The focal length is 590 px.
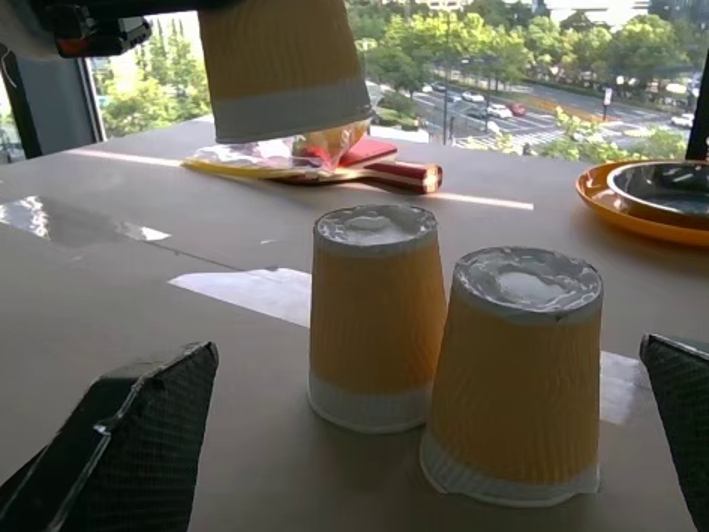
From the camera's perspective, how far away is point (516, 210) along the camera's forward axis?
20.60 inches

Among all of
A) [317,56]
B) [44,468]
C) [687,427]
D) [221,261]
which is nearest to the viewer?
[44,468]

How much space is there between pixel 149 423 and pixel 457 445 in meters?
0.177

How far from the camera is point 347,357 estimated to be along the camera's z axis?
0.267 metres

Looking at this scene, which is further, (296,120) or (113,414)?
(296,120)

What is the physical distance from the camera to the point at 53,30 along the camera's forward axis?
24.7cm

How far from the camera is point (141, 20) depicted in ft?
0.867

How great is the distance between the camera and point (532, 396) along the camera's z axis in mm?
212

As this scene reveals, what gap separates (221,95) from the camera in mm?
259

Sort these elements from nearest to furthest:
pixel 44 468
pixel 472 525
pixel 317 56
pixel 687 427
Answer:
pixel 44 468 < pixel 687 427 < pixel 472 525 < pixel 317 56

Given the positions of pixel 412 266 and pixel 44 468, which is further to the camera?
pixel 412 266

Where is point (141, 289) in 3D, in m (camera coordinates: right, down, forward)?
(-0.142, 0.017, 0.401)

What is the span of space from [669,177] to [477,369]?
16.94 inches

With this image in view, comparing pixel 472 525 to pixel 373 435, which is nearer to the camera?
pixel 472 525

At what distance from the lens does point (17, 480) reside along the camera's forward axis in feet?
0.218

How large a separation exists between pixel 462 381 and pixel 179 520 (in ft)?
0.527

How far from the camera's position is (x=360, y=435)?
259 mm

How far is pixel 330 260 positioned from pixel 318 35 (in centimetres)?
9.5

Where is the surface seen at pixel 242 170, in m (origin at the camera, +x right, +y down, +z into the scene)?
(-0.118, -0.099, 0.636)

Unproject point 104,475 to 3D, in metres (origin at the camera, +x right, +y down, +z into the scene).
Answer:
(-0.028, 0.023, 0.065)

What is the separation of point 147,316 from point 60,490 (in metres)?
0.321

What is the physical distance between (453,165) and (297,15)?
1.422 ft

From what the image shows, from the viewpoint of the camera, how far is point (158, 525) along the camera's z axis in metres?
0.074
